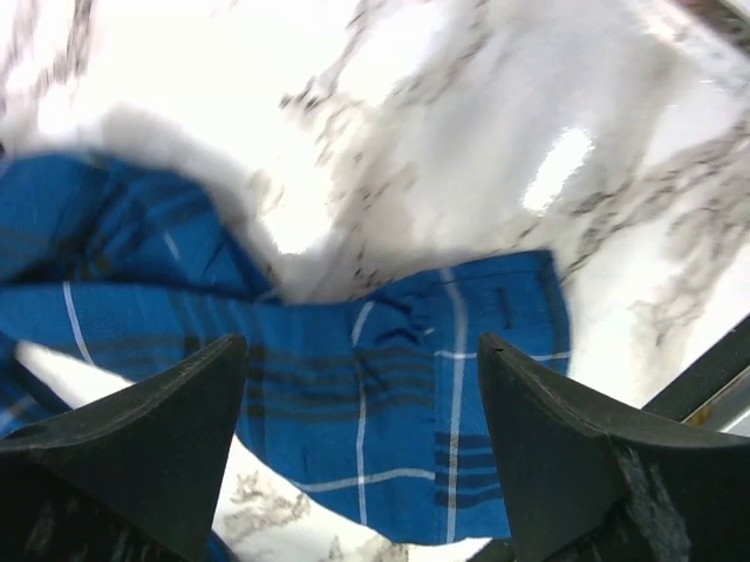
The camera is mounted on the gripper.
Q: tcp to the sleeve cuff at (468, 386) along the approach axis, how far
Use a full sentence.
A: Moving straight along its axis, the tool tip reaches the level of the sleeve cuff at (468, 386) after 1.3 cm.
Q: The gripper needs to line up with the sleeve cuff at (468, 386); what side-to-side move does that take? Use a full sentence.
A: Centering the tool tip on the sleeve cuff at (468, 386) calls for a sideways translation of 4.5 cm right.
